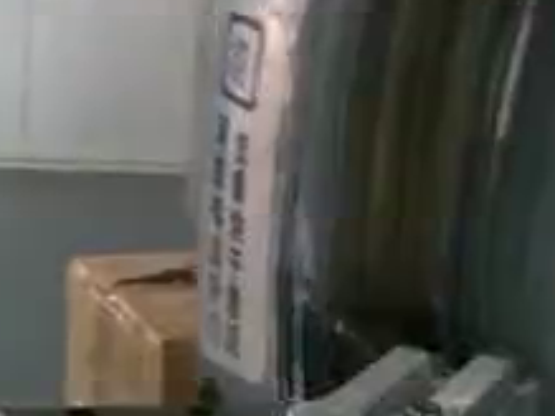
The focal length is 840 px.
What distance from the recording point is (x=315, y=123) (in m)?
0.192

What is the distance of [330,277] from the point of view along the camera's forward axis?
7.88 inches

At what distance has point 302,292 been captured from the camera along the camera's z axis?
0.653ft

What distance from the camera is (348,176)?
7.77 inches

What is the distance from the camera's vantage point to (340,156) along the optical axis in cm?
19.6

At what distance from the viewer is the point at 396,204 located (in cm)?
20.2
